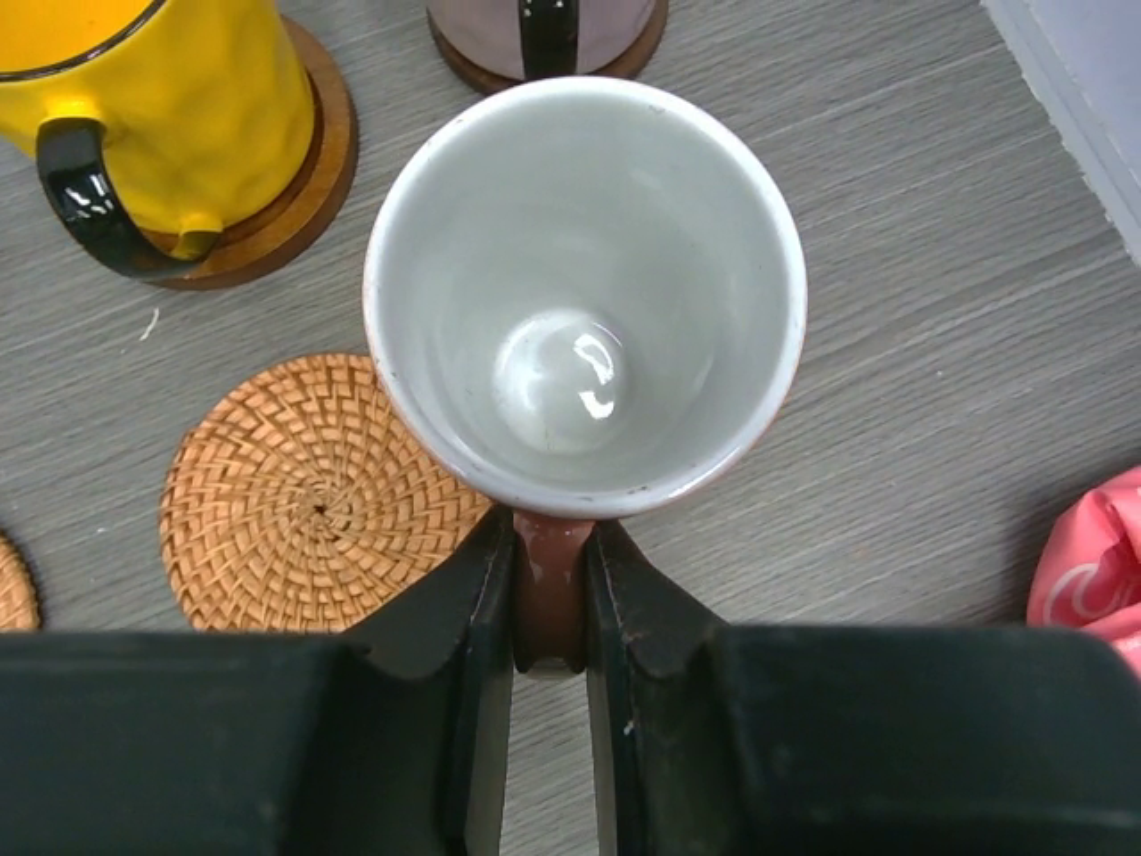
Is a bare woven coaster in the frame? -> Yes
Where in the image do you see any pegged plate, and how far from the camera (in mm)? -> Not visible
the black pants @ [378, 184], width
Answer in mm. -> No black pants in this image
